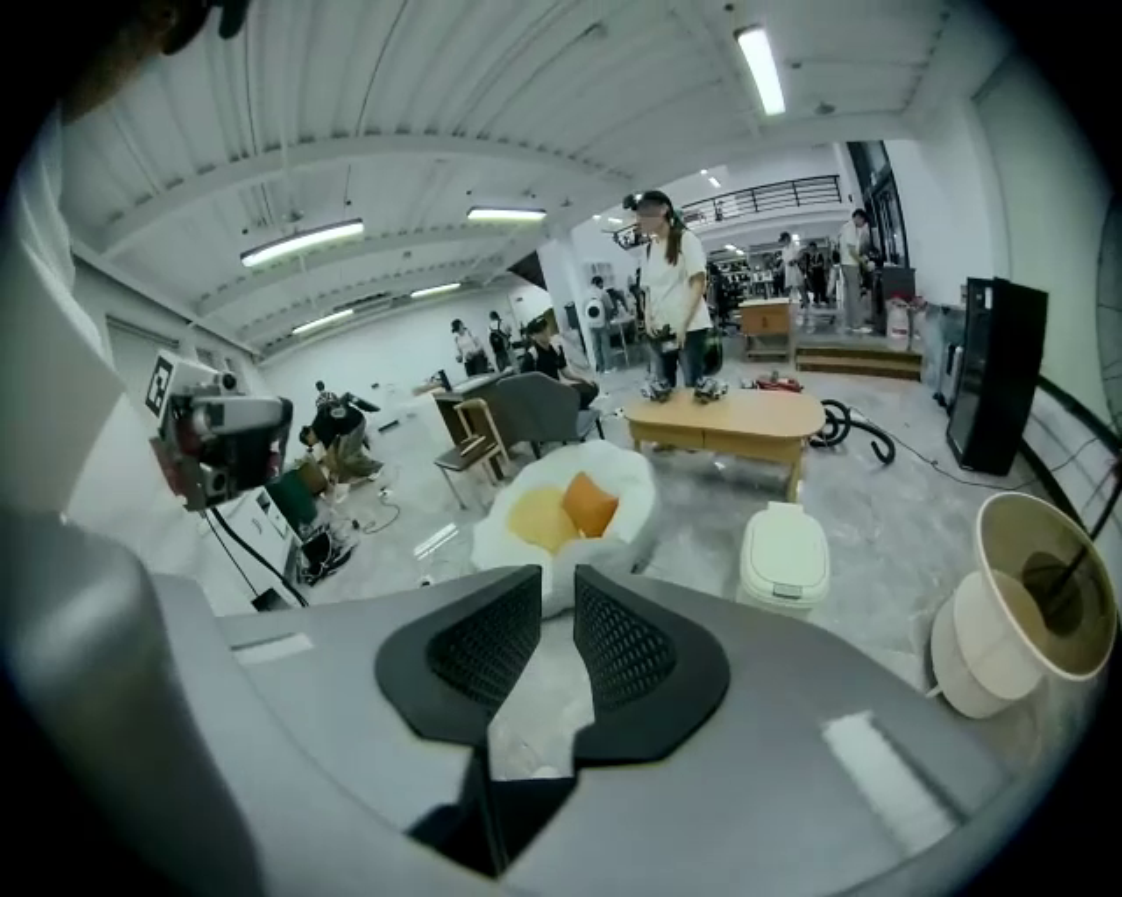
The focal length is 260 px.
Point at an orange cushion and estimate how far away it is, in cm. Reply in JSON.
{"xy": [586, 503], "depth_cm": 104.2}
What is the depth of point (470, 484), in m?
2.141
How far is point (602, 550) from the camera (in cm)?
82.8
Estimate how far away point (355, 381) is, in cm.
439.8
